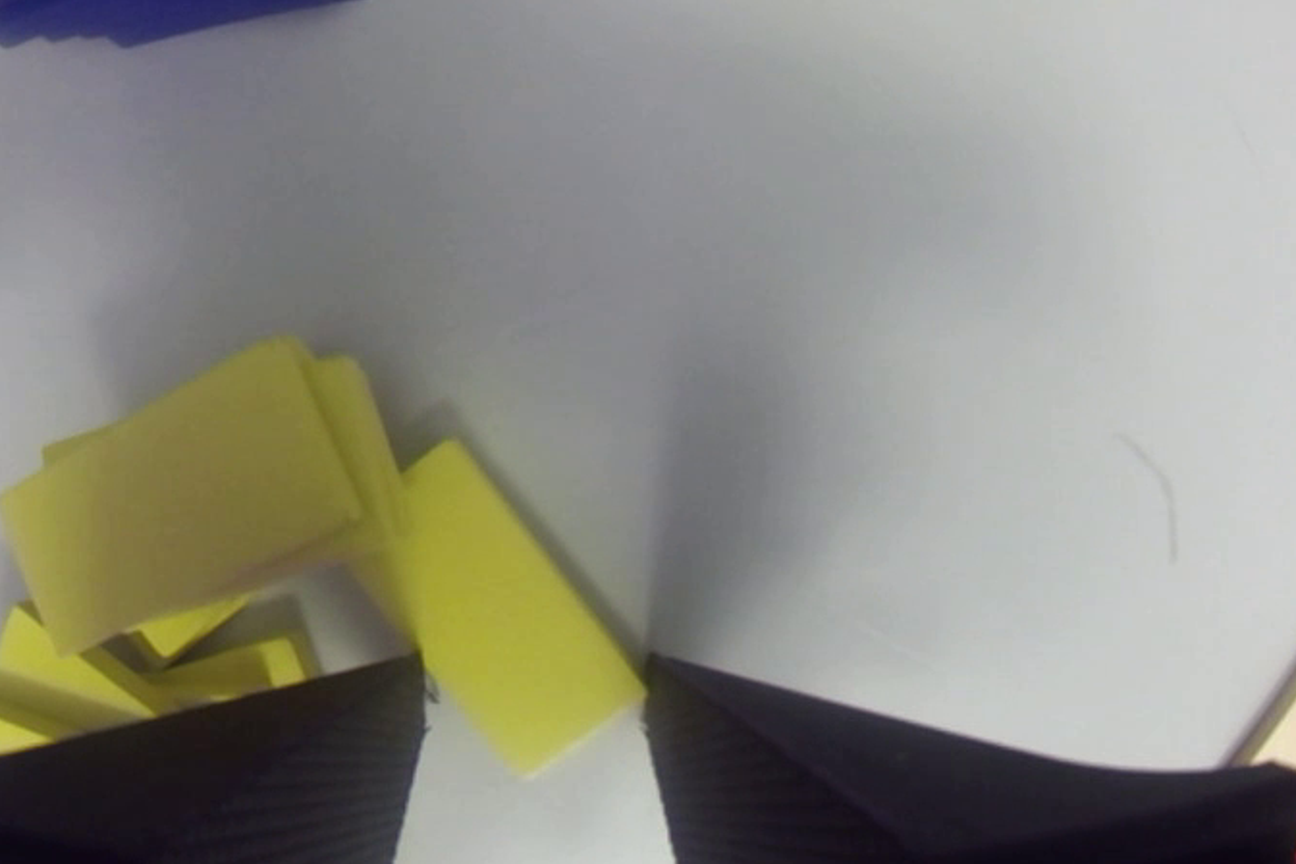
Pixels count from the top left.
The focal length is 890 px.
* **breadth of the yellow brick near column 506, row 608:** 22 millimetres
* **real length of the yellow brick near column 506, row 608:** 40 millimetres
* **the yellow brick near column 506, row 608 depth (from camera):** 111 millimetres
